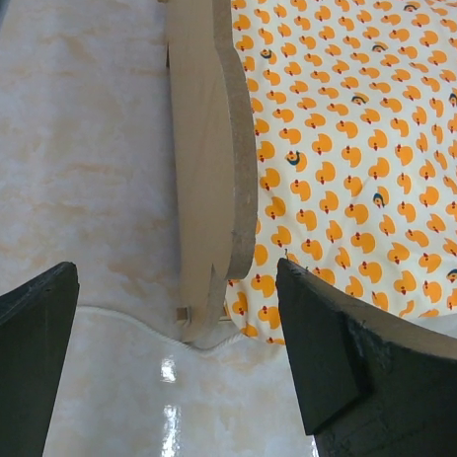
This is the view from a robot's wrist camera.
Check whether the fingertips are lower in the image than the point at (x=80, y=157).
Yes.
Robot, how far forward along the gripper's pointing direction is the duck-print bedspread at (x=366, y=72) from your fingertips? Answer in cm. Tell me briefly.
Roughly 22.8 centimetres ahead of the tips.
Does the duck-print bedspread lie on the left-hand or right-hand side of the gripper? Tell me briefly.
Right.
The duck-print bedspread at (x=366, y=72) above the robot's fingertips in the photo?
Yes.
